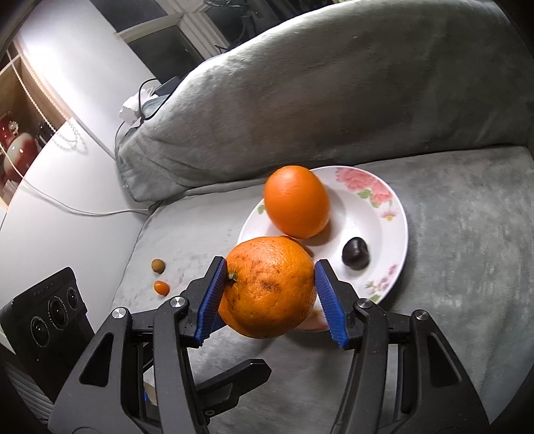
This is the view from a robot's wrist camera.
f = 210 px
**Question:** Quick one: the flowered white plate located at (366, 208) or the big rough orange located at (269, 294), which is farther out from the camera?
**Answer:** It would be the flowered white plate.

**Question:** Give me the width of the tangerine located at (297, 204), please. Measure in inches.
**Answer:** Somewhere near 2.4in.

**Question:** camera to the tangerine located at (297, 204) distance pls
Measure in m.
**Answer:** Somewhere near 0.184m.

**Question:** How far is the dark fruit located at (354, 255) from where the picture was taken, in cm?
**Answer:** The depth is 16.3cm.

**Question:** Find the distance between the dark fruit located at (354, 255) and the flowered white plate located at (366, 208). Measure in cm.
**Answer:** 5.4cm or so.

